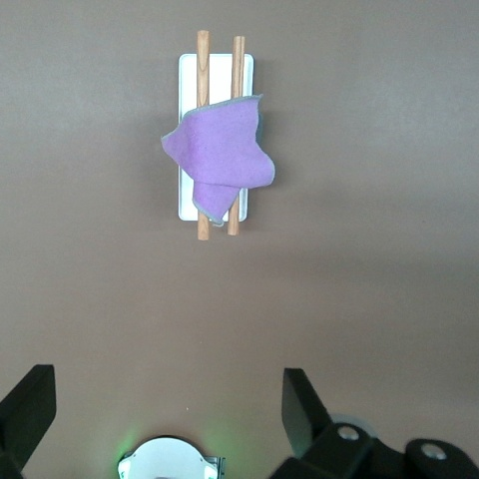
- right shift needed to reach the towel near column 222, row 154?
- Yep.
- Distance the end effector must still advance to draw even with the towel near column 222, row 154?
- Approximately 12.1 in.
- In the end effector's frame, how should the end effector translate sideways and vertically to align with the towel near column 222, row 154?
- 1.7 in right; 5.6 in up.
